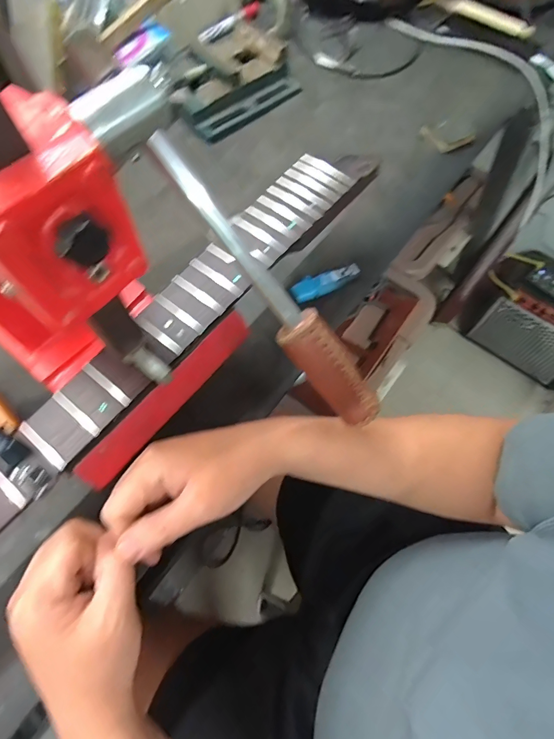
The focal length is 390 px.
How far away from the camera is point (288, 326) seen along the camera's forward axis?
286mm

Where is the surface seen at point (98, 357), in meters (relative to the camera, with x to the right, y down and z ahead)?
(-0.144, -0.009, 0.316)

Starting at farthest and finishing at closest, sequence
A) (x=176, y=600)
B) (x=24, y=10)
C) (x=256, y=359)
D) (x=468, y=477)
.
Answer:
(x=176, y=600), (x=24, y=10), (x=256, y=359), (x=468, y=477)

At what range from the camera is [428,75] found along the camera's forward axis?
63.0 cm

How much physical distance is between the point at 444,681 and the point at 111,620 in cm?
22.3

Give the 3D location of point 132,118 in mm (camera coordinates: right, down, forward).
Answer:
(-78, -135, 211)

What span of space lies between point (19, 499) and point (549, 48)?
3.563 ft

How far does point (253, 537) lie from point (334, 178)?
92.1 centimetres

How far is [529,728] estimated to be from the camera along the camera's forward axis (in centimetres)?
20.1

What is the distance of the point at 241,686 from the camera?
42.7cm

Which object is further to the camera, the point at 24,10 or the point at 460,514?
the point at 24,10

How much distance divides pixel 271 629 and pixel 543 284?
1078 millimetres

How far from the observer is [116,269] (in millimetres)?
205

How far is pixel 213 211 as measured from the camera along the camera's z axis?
249mm

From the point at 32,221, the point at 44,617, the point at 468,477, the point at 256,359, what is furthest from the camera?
the point at 256,359

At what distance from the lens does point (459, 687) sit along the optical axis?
244 millimetres

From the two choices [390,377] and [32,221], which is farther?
[390,377]

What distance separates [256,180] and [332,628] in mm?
569

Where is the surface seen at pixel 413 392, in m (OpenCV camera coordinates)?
(0.491, 0.084, 1.411)

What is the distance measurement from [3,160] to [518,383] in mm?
1415

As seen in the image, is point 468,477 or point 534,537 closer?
point 534,537

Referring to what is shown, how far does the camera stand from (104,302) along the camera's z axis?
0.208m

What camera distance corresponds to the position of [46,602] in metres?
0.253
